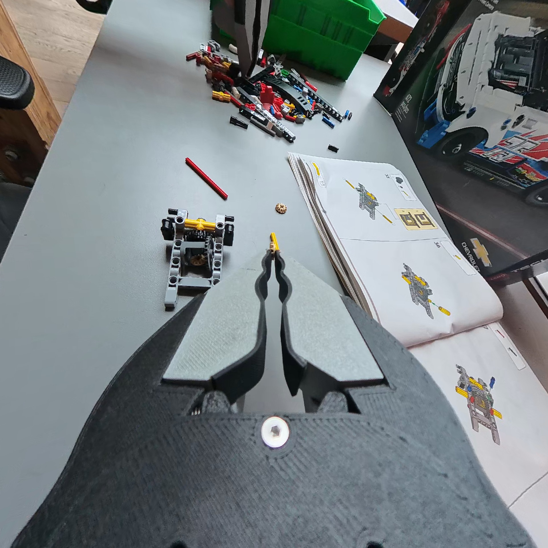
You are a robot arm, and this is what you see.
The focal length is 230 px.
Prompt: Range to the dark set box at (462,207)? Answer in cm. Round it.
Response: 33 centimetres

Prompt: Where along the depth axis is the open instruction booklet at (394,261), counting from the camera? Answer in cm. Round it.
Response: 26 centimetres

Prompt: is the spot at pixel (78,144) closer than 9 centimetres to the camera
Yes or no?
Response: no

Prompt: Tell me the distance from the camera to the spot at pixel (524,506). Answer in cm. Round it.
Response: 18 centimetres

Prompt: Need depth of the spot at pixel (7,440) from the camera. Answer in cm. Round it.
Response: 12 centimetres

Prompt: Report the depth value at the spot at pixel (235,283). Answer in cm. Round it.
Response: 10 centimetres

